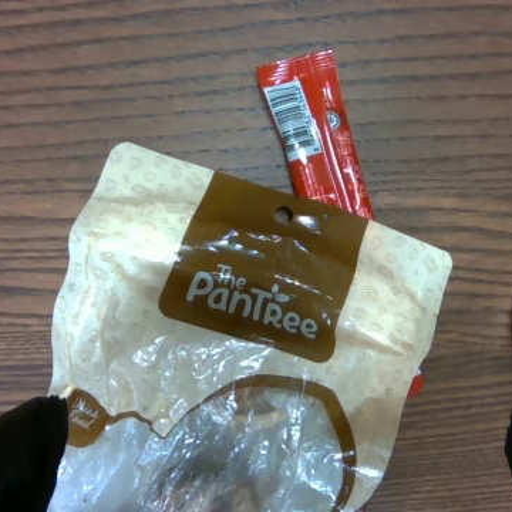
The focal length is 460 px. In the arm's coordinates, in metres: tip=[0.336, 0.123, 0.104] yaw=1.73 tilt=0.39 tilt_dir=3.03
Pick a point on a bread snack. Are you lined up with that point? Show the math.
Bread snack: at (251, 300)
Spot straight below the gripper: (266, 334)
Offset right in the picture ~ -0.006 m
Offset up in the picture ~ 0.012 m
Picture right, in the arm's axes = (cos(yaw), sin(yaw)) = (cos(1.73), sin(1.73)) = (-0.159, 0.987)
Picture up, in the arm's axes = (-sin(yaw), cos(yaw)) = (-0.987, -0.159)
Move = offset right * picture right + offset up * picture up = -0.006 * (-0.159, 0.987) + 0.012 * (-0.987, -0.159) = (-0.011, -0.008) m
New position = tip + move = (0.336, 0.123) + (-0.011, -0.008) = (0.325, 0.115) m
Distance to move = sqrt((-0.011)**2 + (-0.008)**2) = 0.014 m
Lined up (within 0.02 m)? 0.014 < 0.02, so yes
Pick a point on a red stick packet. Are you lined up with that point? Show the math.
Red stick packet: at (297, 80)
Spot straight below the gripper: (266, 334)
Offset right in the picture ~ 0.014 m
Offset up in the picture ~ 0.102 m
Picture right, in the arm's axes = (cos(yaw), sin(yaw)) = (cos(1.73), sin(1.73)) = (-0.159, 0.987)
Picture up, in the arm's axes = (-sin(yaw), cos(yaw)) = (-0.987, -0.159)
Move = offset right * picture right + offset up * picture up = 0.014 * (-0.159, 0.987) + 0.102 * (-0.987, -0.159) = (-0.103, -0.002) m
New position = tip + move = (0.336, 0.123) + (-0.103, -0.002) = (0.233, 0.121) m
Distance to move = sqrt((-0.103)**2 + (-0.002)**2) = 0.103 m
Lined up (within 0.02 m)? 0.103 >= 0.02, so no
